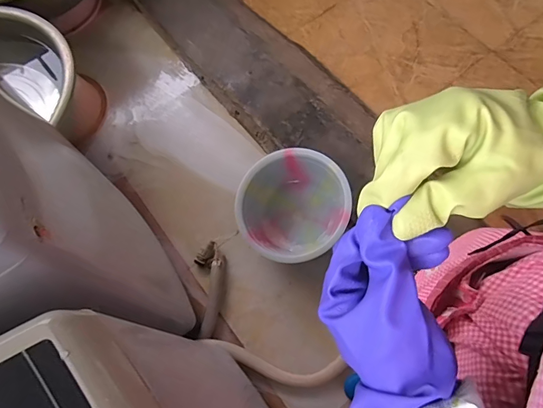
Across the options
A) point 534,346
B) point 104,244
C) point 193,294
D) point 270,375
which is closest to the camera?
point 534,346

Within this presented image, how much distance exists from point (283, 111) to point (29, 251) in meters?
1.054

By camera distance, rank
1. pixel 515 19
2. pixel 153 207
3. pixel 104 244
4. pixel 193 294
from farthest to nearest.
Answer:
pixel 515 19, pixel 153 207, pixel 193 294, pixel 104 244

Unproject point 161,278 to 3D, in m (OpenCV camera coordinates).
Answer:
(-0.293, 0.199, 1.081)

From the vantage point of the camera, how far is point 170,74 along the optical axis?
1.552 metres

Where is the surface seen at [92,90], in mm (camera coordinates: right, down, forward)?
(-669, -425, 1534)

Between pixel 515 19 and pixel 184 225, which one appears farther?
pixel 515 19

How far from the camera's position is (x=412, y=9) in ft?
5.316

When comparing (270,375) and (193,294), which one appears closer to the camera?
(270,375)

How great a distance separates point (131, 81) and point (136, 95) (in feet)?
0.263

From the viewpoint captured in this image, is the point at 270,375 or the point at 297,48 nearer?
the point at 270,375

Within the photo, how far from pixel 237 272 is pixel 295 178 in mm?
340

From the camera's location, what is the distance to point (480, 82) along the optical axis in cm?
147.8

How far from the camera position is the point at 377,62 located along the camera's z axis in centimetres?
153.9

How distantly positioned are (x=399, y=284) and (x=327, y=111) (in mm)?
1235

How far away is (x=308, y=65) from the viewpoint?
1.540m

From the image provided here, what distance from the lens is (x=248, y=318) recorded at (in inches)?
46.54

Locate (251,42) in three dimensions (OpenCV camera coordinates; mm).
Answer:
(-74, -628, 1557)

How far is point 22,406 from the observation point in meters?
0.358

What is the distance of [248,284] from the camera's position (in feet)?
4.006

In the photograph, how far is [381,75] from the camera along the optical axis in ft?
4.965

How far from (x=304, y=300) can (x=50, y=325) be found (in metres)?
0.875

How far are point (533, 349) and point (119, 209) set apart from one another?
1030 mm
